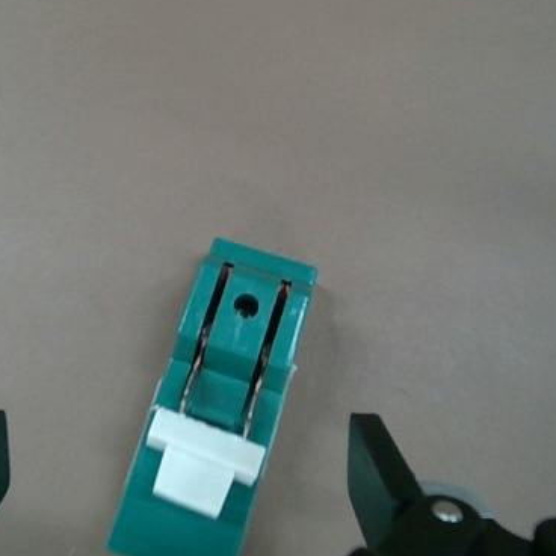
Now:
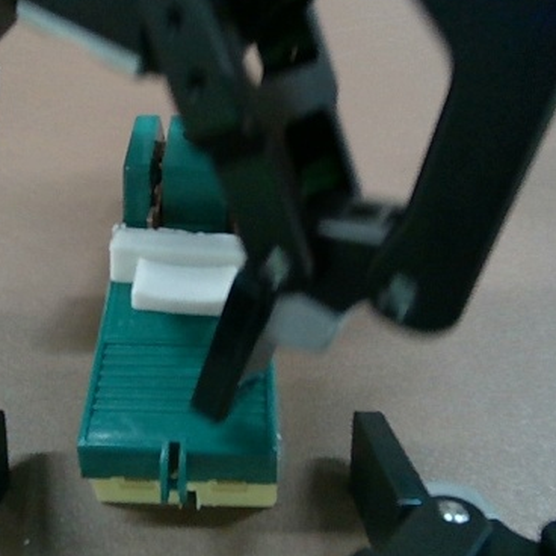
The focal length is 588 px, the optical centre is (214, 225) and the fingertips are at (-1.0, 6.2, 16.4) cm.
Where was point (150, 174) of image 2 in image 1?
[196, 346]
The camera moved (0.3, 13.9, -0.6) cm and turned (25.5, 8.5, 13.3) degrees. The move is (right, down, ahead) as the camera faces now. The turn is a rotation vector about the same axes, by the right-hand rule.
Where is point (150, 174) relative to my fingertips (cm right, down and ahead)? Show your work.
Match in image 1: (196, 346)
Lens distortion: small
With the camera's turn undone = (196, 346) rotated by (-25.5, -8.5, -13.3) degrees = (164, 685)
Parallax in y = 685 - 174 = 511 px
Pixels from centre = 685 - 225 = 460 px
Depth = (focal length * move down - pixels from centre * move ahead) / parallax = (588 * 13.9 - 460 * (-0.6)) / 511 = (8173.2 - (-276)) / 511 = 8449.2 / 511 = 16.5 cm
Right of the camera = (x - centre x) * depth / focal length = (150 - 214) * 16.5 / 588 = -1.8 cm
Down from the camera = (y - centre y) * depth / focal length = (174 - 225) * 16.5 / 588 = -1.4 cm
Offset = (right, down, depth) - fingertips = (-1.8, -1.4, 16.5) - (-1.0, 6.2, 16.4) = (-0.8, -7.6, 0.1) cm
Would the fingertips close on that exact spot? no
